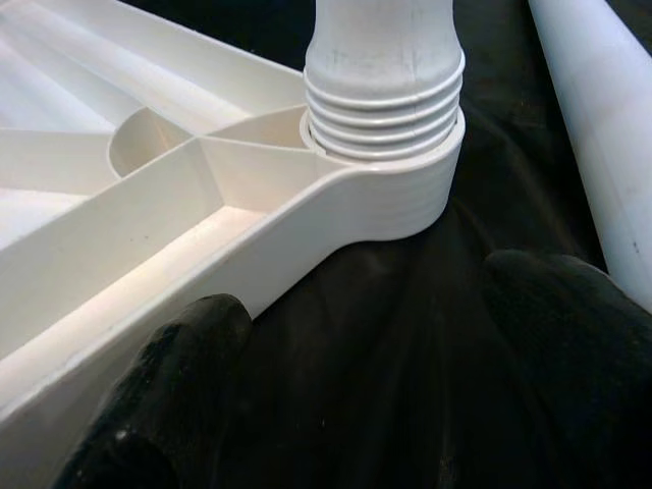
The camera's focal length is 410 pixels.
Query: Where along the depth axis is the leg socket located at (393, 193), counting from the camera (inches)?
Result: around 5in
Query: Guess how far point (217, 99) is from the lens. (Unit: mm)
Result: around 225mm
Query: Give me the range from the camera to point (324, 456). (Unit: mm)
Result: around 109mm
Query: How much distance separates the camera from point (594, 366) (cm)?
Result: around 6cm
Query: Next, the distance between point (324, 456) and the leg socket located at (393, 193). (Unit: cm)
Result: around 8cm
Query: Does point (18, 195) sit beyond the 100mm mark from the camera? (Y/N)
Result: Y
